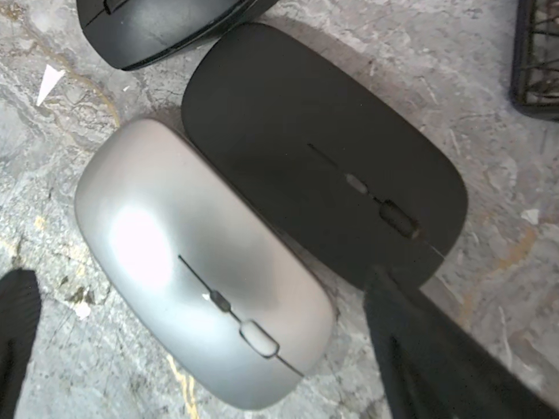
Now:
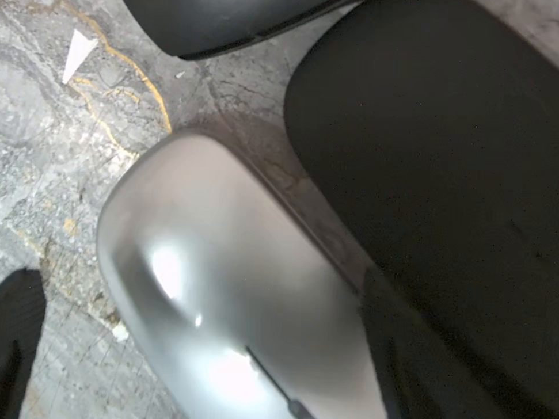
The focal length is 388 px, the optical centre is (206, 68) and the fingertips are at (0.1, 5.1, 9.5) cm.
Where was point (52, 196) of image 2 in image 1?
[25, 199]
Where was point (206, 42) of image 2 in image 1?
[141, 55]
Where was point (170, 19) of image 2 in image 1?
[117, 42]
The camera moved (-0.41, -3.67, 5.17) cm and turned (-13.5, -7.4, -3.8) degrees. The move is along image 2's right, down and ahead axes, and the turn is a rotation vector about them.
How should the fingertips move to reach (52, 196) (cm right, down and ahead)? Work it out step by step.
Match in image 1: (25, 199)
Lens distortion: small
With the camera's turn undone = (25, 199) rotated by (13.5, 7.4, 3.8) degrees = (85, 90)
Parallax in y = 90 - 196 = -106 px
Pixels from centre = 90 - 68 = 22 px
Depth = (focal length · move down - pixels from centre · move ahead) / parallax = (388 · (-3.67) - 22 · 5.17) / (-106) = (-1423.96 - 113.74) / (-106) = -1537.7 / (-106) = 14.5 cm
Right of the camera ≈ -5.7 cm
Down from the camera ≈ 4.5 cm
From the fingertips = (right, down, depth) - fingertips = (-5.7, 4.5, 14.5) - (0.1, 5.1, 9.5) = (-5.8, -0.6, 5.0) cm
Between the fingers? no
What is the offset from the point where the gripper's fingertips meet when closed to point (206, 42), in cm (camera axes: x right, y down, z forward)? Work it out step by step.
Match in image 1: (141, 55)
Lens distortion: small
With the camera's turn undone = (141, 55) rotated by (13.5, 7.4, 3.8) degrees = (195, -41)
Parallax in y = -41 - 42 = -83 px
Pixels from centre = -41 - 68 = -109 px
Depth = (focal length · move down - pixels from centre · move ahead) / parallax = (388 · (-3.67) - (-109) · 5.17) / (-83) = (-1423.96 - (-563.53)) / (-83) = -860.43 / (-83) = 10.4 cm
Right of the camera = (x - centre x) · depth / focal length = (206 - 206) · 10.4 / 388 = 0.0 cm
Down from the camera = (y - centre y) · depth / focal length = (42 - 68) · 10.4 / 388 = -0.7 cm
From the fingertips = (right, down, depth) - fingertips = (0.0, -0.7, 10.4) - (0.1, 5.1, 9.5) = (-0.1, -5.8, 0.9) cm
Between the fingers? no
